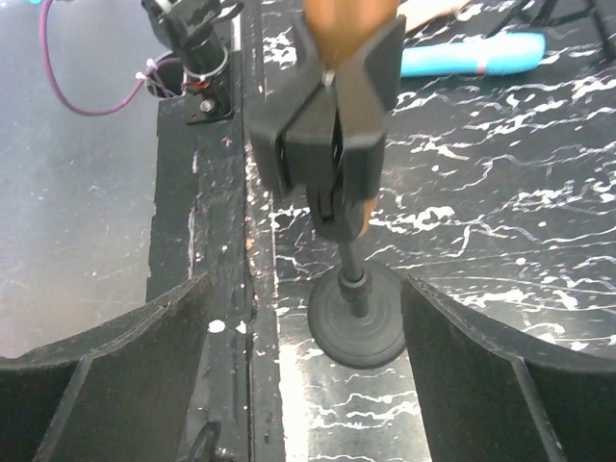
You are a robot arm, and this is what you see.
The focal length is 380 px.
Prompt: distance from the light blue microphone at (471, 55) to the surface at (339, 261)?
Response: It comes to 11.7 in.

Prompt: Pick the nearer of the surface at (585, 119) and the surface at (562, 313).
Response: the surface at (562, 313)

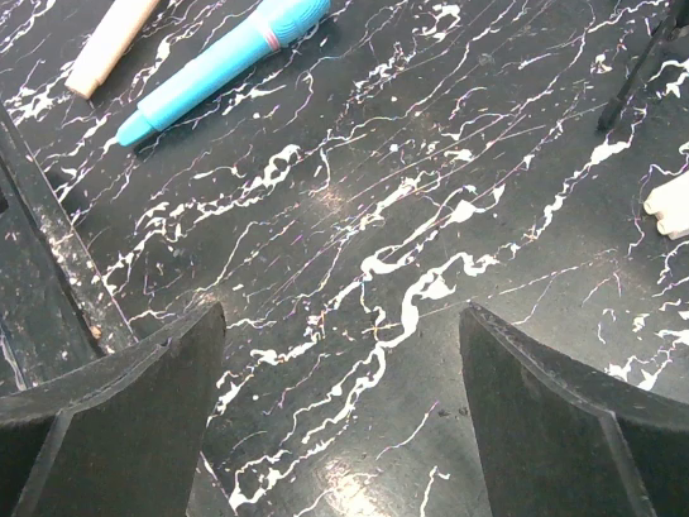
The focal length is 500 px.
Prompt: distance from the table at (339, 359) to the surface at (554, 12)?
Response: It comes to 13.1 in.

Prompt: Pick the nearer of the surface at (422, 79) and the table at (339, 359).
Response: the table at (339, 359)

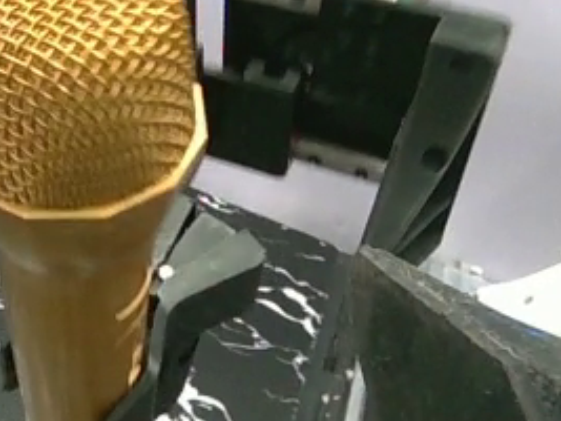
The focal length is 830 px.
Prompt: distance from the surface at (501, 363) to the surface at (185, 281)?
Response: It comes to 5.5 in.

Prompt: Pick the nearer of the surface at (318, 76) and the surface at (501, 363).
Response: the surface at (501, 363)

